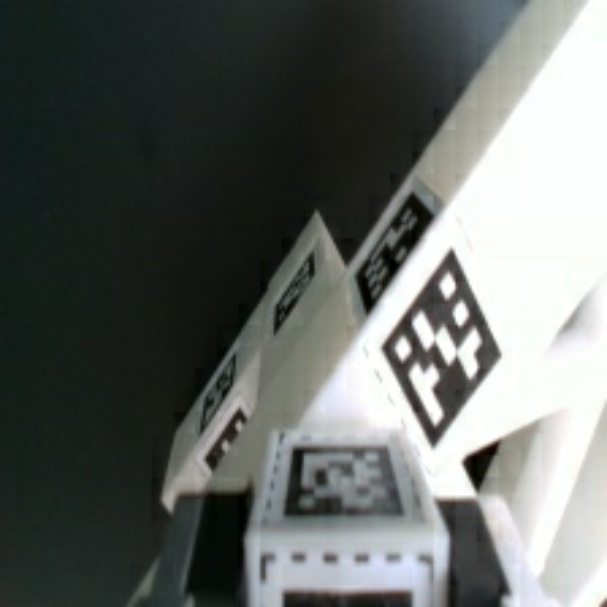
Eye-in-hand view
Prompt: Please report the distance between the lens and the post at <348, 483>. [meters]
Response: 0.072 meters

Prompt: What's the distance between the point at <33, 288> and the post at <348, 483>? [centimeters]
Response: 18.2 centimeters

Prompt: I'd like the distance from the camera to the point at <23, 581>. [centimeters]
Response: 22.1 centimeters

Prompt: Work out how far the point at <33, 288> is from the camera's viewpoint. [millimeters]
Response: 196 millimeters

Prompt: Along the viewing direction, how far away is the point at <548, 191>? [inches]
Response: 3.7 inches

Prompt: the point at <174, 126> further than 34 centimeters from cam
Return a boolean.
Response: false

